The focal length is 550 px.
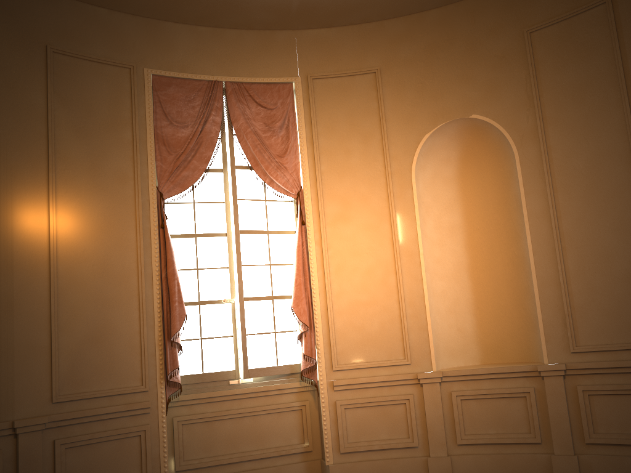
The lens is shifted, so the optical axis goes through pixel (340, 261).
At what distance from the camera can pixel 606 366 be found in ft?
13.9

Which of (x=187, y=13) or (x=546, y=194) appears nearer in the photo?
(x=546, y=194)

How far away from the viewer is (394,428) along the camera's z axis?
4812 millimetres

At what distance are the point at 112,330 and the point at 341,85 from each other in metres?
3.04

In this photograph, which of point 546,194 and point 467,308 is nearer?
point 546,194

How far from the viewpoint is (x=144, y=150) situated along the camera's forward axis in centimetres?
473

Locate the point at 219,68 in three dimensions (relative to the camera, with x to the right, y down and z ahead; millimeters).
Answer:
(-1136, -1812, 5127)

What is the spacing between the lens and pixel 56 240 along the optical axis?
421 centimetres

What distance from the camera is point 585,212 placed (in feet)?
14.6

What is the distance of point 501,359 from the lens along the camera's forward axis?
16.7ft

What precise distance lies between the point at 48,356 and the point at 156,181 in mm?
1778

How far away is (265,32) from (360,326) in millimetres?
2973

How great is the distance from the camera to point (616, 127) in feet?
14.2

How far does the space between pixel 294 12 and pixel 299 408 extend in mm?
3654

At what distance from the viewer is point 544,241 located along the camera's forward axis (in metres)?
4.60

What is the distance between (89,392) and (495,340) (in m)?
3.52

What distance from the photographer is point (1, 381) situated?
380cm

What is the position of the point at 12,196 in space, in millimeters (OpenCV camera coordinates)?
(-2426, -485, 4041)

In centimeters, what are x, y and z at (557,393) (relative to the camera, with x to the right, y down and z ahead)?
(175, 106, 441)

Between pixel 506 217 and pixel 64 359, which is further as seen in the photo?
pixel 506 217

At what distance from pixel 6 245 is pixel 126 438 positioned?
171 cm

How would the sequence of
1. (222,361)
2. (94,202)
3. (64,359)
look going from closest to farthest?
(64,359), (94,202), (222,361)

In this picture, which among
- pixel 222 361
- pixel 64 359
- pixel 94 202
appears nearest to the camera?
pixel 64 359
